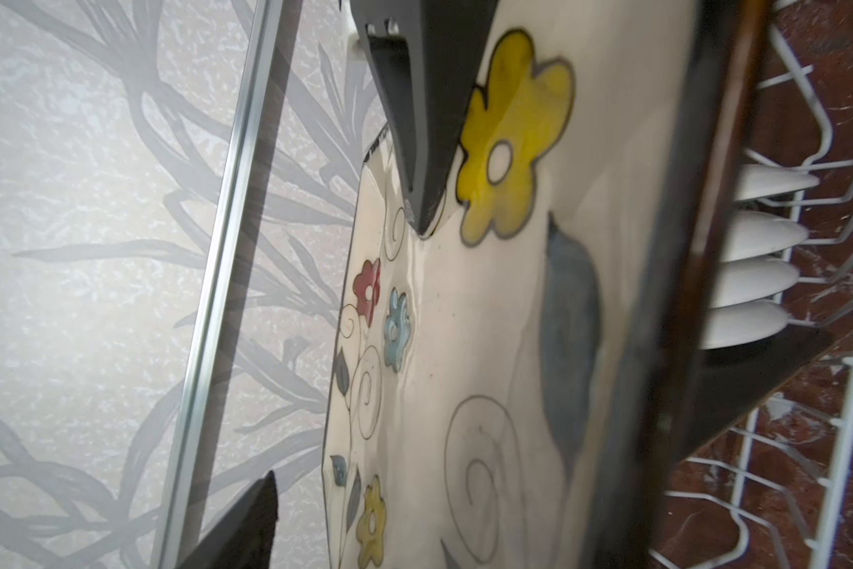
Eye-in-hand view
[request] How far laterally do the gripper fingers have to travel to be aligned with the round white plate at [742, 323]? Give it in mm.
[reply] Right by 183 millimetres
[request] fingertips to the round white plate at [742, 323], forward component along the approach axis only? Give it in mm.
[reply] 89 millimetres
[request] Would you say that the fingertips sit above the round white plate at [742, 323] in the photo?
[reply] No
